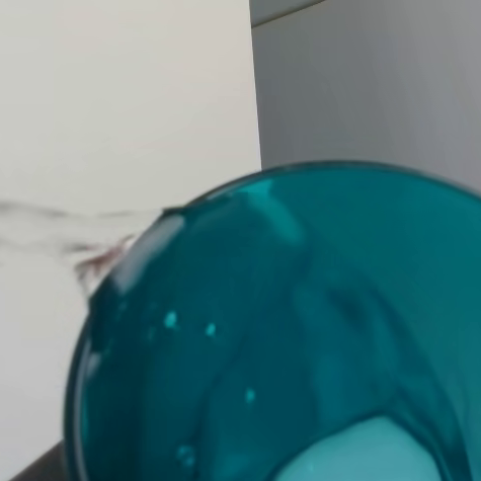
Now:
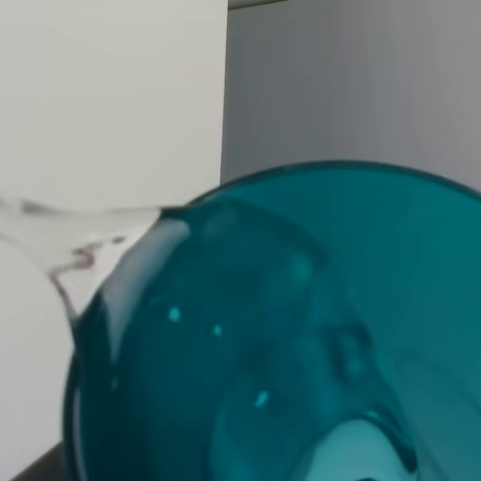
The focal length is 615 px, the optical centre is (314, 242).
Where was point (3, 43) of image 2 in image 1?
[37, 69]
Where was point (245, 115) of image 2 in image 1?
[289, 118]
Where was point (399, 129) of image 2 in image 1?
[442, 106]
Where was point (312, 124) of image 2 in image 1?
[354, 115]
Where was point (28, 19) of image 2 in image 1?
[59, 45]
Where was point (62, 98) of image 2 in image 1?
[99, 115]
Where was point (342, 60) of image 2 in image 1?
[376, 47]
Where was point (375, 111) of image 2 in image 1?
[415, 93]
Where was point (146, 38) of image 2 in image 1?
[175, 51]
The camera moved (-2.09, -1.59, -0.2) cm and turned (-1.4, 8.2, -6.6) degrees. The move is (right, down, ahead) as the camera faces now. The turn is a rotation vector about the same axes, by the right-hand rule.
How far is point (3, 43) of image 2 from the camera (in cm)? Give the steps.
Same point in image 1: (37, 69)
Lens distortion: small
With the camera's turn undone = (37, 69) rotated by (1.4, -8.2, 6.6) degrees = (-54, 0)
Shift in x = -54 - 3 = -57 px
Pixels from centre = -54 - 314 = -368 px
Depth = (focal length * move right - pixels from centre * move ahead) / shift = (615 * (-2.09) - (-368) * (-0.2)) / (-57) = (-1285.35 - 73.6) / (-57) = -1358.95 / (-57) = 23.8 cm
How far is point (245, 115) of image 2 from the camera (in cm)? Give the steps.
Same point in image 1: (289, 118)
Lens distortion: small
With the camera's turn undone = (289, 118) rotated by (1.4, -8.2, 6.6) degrees = (215, 93)
Shift in x = 215 - 245 = -30 px
Pixels from centre = 215 - 314 = -99 px
Depth = (focal length * move right - pixels from centre * move ahead) / shift = (615 * (-2.09) - (-99) * (-0.2)) / (-30) = (-1285.35 - 19.8) / (-30) = -1305.15 / (-30) = 43.5 cm
